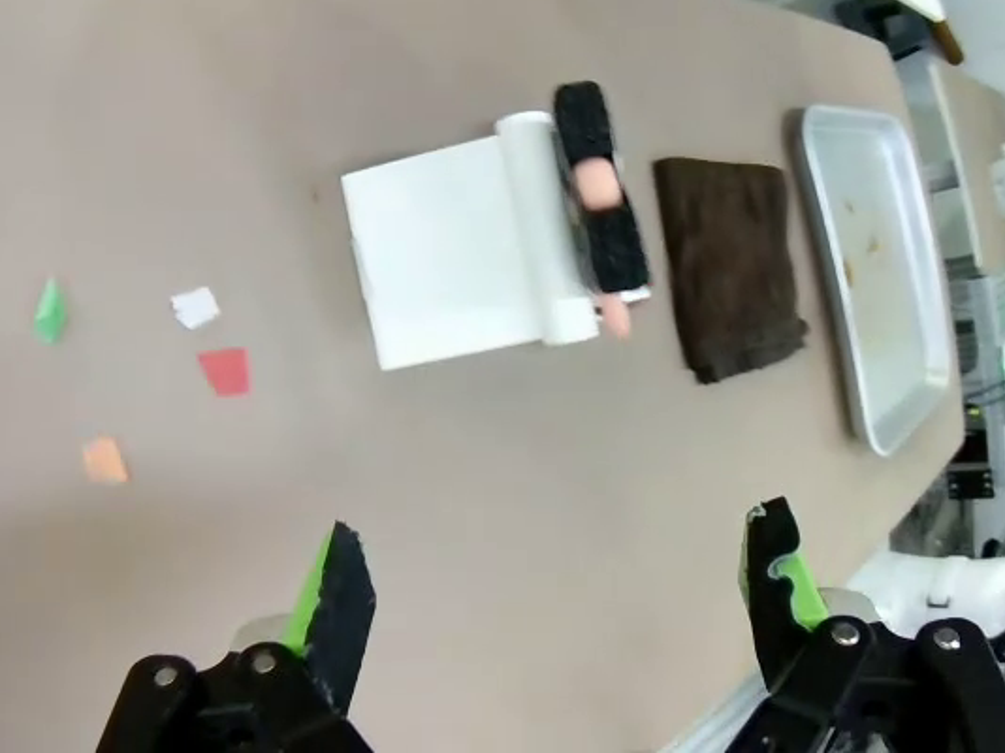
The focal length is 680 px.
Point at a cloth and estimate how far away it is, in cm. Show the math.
Location: (725, 211)
Opposite edges: (717, 164), (747, 369)
Size in the image = √((747 - 717)² + (369 - 164)²) = 207 px
Physical size ≈ 16.4 cm
Depth = focal length · physical size / size in the image = 680 · 16.4 / 207 = 53.9 cm
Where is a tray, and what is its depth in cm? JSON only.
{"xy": [862, 187], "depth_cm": 70.2}
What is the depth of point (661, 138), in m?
0.50
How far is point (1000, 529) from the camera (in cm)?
183.3
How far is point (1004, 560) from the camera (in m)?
0.69
